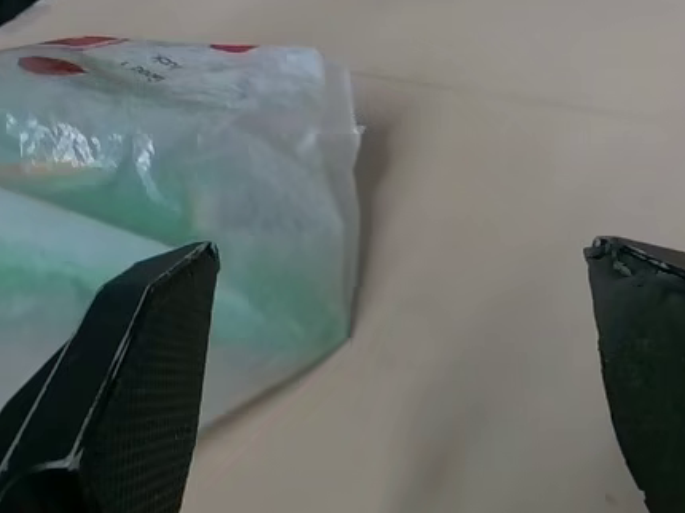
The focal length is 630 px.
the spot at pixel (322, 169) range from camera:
207 mm
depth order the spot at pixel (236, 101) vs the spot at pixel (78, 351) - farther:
the spot at pixel (236, 101)
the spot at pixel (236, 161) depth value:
188 mm
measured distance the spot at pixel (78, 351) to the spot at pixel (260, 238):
122 mm
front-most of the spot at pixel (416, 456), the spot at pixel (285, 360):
the spot at pixel (416, 456)
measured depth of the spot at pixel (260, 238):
188 mm
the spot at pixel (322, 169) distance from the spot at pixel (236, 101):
37 mm
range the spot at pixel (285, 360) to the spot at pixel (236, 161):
63 mm
